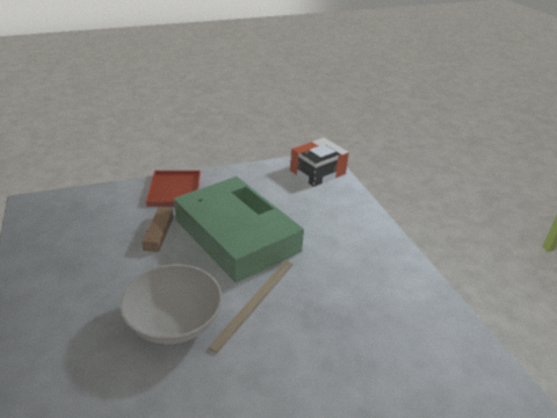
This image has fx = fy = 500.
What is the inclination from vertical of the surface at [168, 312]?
90°
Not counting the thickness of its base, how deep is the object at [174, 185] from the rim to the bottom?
1.0 cm
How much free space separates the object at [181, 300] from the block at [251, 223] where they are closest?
4.9 cm
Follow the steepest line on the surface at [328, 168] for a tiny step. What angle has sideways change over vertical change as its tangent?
0°
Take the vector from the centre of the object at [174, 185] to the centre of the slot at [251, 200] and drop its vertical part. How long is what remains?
19.9 cm
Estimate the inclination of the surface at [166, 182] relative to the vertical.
90°
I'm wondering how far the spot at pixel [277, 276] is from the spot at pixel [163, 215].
26.2 cm
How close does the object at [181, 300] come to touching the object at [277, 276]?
2.1 cm
